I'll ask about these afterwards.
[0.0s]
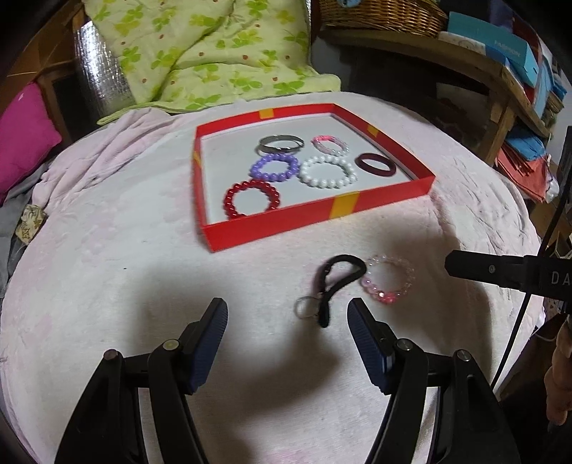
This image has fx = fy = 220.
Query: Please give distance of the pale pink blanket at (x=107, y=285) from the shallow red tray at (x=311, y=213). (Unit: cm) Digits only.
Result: 22.2
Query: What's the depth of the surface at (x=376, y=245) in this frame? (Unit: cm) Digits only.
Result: 18.6
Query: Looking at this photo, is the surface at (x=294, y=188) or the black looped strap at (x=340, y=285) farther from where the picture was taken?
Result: surface at (x=294, y=188)
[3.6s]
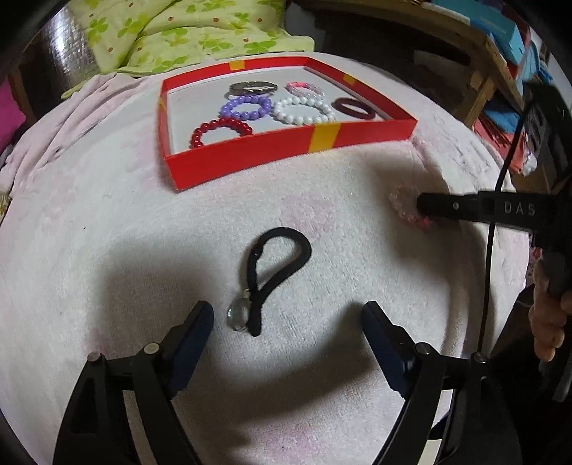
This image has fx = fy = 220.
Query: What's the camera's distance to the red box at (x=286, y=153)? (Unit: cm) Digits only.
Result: 16.7
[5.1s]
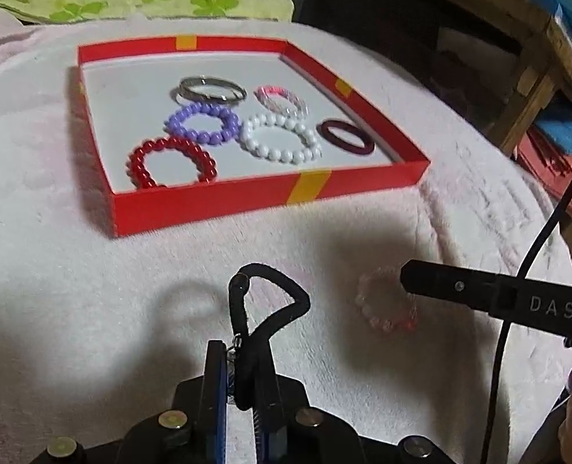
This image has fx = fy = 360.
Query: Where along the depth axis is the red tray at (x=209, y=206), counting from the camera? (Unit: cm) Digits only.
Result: 20.1
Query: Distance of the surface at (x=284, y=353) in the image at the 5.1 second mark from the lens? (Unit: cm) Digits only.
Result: 16.9
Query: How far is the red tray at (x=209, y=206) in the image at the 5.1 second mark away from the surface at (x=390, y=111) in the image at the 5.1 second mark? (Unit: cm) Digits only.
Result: 32.4
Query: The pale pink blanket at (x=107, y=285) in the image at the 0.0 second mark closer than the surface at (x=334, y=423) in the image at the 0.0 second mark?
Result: No
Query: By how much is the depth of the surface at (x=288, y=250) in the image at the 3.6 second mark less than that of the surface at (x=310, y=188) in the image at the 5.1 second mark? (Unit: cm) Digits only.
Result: 10.2
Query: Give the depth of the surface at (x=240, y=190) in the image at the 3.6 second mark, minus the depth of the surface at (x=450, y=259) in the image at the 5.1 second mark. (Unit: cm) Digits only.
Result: -9.9
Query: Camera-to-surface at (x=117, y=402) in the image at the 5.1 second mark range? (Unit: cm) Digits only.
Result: 12.9
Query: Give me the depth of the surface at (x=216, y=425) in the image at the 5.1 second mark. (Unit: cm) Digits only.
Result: 7.1
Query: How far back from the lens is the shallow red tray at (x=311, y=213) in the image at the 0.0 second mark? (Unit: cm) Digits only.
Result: 18.8
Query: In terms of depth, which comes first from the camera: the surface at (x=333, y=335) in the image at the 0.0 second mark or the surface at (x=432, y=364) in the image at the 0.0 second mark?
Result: surface at (x=432, y=364) in the image at the 0.0 second mark
